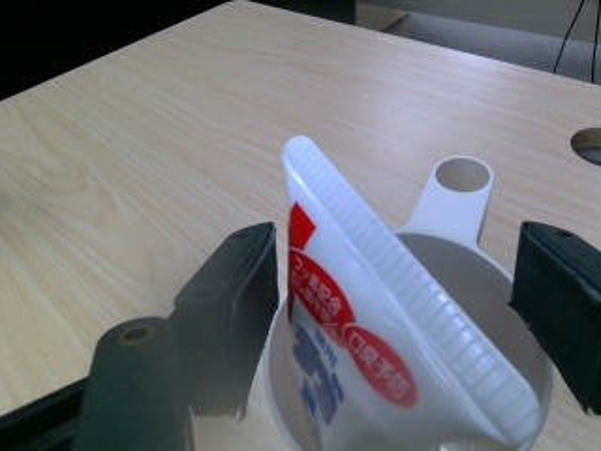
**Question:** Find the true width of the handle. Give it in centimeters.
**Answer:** 2.2

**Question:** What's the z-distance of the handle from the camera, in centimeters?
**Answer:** 13.9

